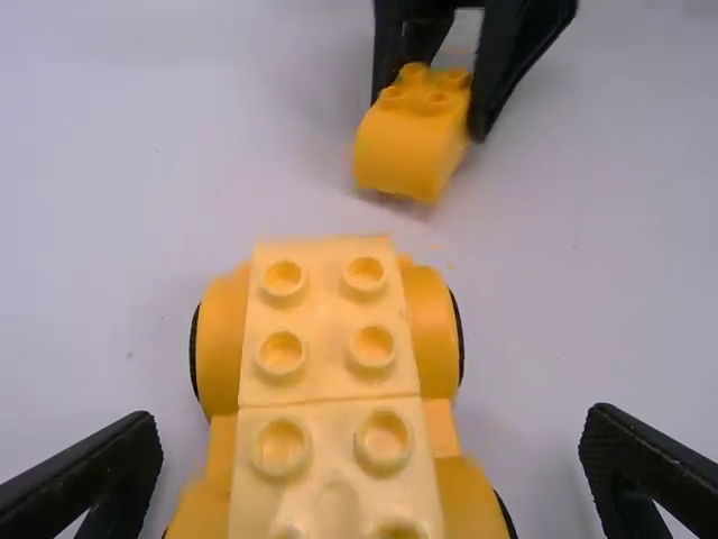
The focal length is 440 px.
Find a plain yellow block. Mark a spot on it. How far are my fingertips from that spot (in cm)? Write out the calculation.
Where the fingertips would meet: at (370, 432), depth ~ 9.5 cm
Plain yellow block: at (328, 471), depth ~ 6.8 cm
Forward = object depth - fingertip depth = 6.8 - 9.5 = -2.7 cm
Right of the fingertips ~ -0.7 cm
Down from the fingertips ~ -0.4 cm
Straight-line distance = sqrt(forward**2 + right**2 + down**2) = sqrt((-2.7)**2 + (-0.7)**2 + (-0.4)**2) = 2.8 cm
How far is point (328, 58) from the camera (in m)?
0.226
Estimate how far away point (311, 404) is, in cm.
7.5
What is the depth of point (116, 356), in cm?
12.2
